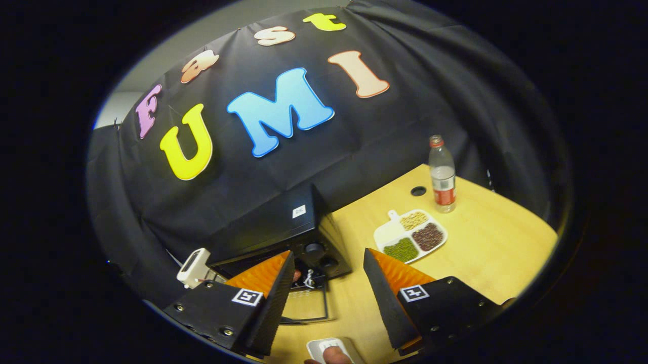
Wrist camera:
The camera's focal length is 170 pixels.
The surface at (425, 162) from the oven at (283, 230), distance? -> 24.0 in.
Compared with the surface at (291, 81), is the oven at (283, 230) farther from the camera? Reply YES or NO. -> NO.
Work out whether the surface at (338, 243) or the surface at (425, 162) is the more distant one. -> The surface at (425, 162).
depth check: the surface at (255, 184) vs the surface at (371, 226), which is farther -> The surface at (255, 184).
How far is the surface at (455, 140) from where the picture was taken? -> 20.2 in.
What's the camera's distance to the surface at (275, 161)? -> 21.0 in.
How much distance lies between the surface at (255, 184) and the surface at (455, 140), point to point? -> 33.8 in.
